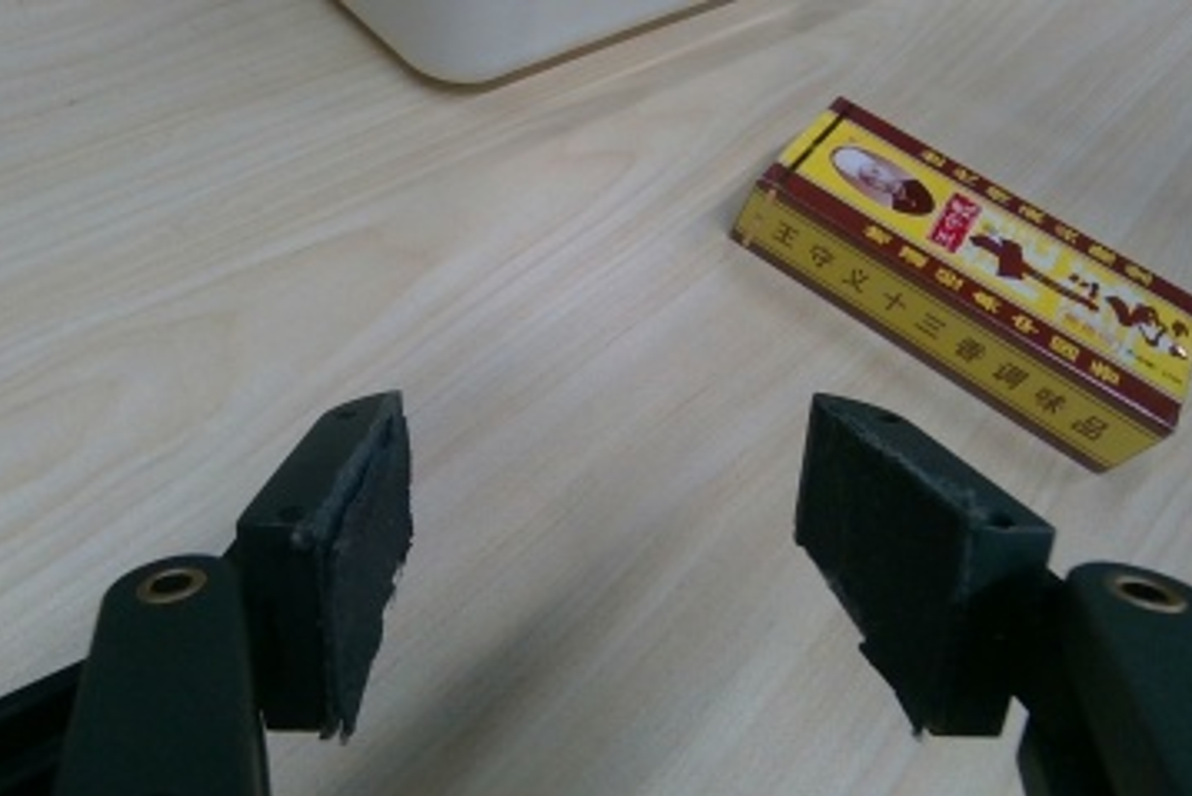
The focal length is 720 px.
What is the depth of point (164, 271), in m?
0.177
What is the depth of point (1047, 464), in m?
0.190
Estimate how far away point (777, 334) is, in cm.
20.0
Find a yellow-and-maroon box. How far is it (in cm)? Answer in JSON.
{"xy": [1020, 308], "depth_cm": 18.4}
